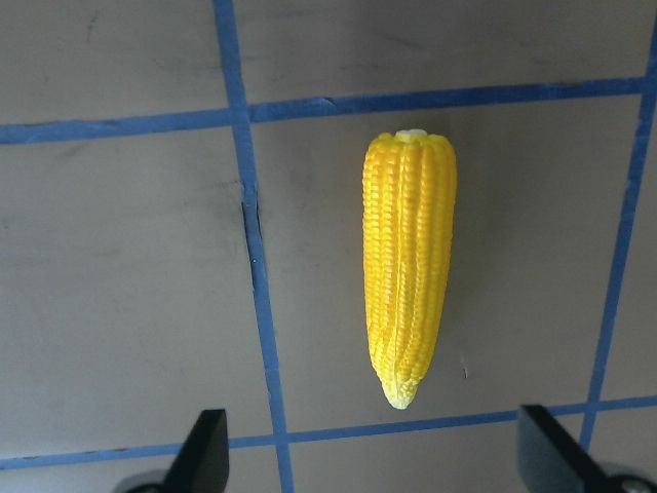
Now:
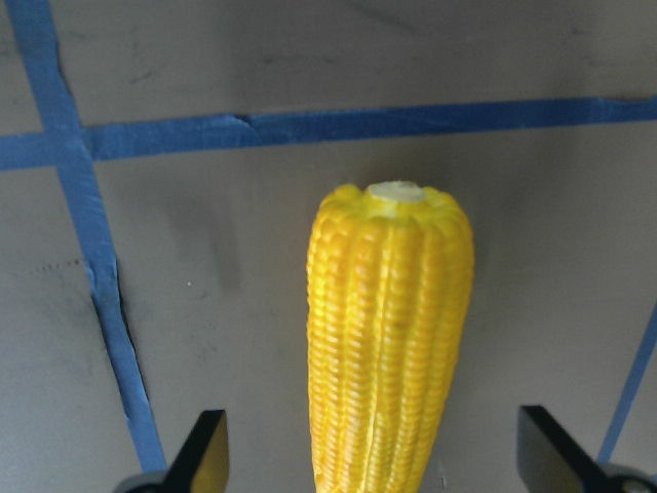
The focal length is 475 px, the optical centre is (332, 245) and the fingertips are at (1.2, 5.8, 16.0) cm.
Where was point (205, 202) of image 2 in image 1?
[307, 148]
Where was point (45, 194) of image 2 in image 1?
[225, 141]
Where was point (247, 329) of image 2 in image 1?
[327, 231]
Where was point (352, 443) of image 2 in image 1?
[388, 287]
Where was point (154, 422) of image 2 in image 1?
[268, 293]
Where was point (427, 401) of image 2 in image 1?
[433, 258]
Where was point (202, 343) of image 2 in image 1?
[300, 239]
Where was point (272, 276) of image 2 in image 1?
[343, 195]
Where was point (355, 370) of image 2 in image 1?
[389, 233]
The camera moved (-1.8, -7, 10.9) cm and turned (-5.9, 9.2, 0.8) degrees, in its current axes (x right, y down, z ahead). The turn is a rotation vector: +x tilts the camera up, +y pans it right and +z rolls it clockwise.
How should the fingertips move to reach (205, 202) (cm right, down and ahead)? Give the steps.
Match in image 1: (307, 148)
Lens distortion: small
With the camera's turn undone = (307, 148) rotated by (5.9, -9.2, -0.8) degrees = (226, 94)
Disparity in y = 94 - 202 = -108 px
Pixels from centre = 94 - 245 = -151 px
Depth = (focal length × move down - pixels from centre × move ahead) / disparity = (475 × (-7) - (-151) × 10.9) / (-108) = (-3325 - (-1645.9)) / (-108) = -1679.1 / (-108) = 15.5 cm
Right of the camera = (x - centre x) × depth / focal length = (205 - 332) × 15.5 / 475 = -4.1 cm
Down from the camera = (y - centre y) × depth / focal length = (202 - 245) × 15.5 / 475 = -1.4 cm
Offset = (right, down, depth) - fingertips = (-4.1, -1.4, 15.5) - (1.2, 5.8, 16.0) = (-5.3, -7.2, -0.5) cm
If I closed now, would that point be between the fingertips? no
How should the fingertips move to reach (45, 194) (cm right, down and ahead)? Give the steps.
Match in image 1: (225, 141)
Lens distortion: small
With the camera's turn undone = (225, 141) rotated by (5.9, -9.2, -0.8) degrees = (135, 83)
Disparity in y = 83 - 194 = -111 px
Pixels from centre = 83 - 245 = -162 px
Depth = (focal length × move down - pixels from centre × move ahead) / disparity = (475 × (-7) - (-162) × 10.9) / (-111) = (-3325 - (-1765.8)) / (-111) = -1559.2 / (-111) = 14.0 cm
Right of the camera = (x - centre x) × depth / focal length = (45 - 332) × 14.0 / 475 = -8.5 cm
Down from the camera = (y - centre y) × depth / focal length = (194 - 245) × 14.0 / 475 = -1.5 cm
Offset = (right, down, depth) - fingertips = (-8.5, -1.5, 14.0) - (1.2, 5.8, 16.0) = (-9.7, -7.3, -2.0) cm
If I closed now, would that point be between the fingertips? no
